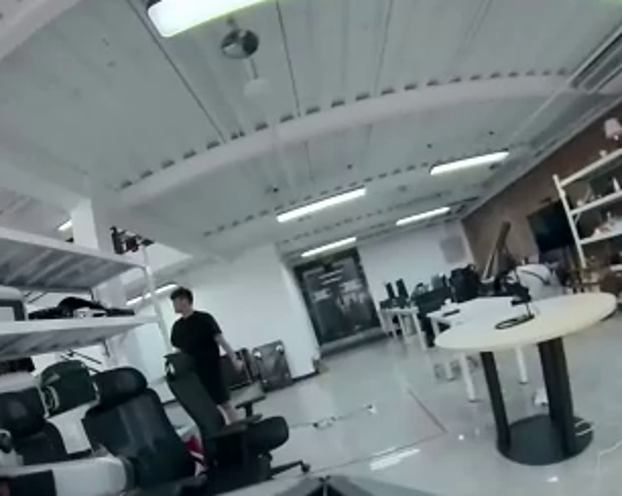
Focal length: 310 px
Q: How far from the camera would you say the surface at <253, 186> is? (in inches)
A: 154.1
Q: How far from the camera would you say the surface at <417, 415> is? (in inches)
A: 87.1
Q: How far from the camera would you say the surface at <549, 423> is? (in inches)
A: 52.1
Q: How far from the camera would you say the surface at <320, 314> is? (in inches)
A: 215.5
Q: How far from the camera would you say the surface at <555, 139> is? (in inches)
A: 160.1
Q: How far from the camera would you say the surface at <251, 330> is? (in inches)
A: 201.7
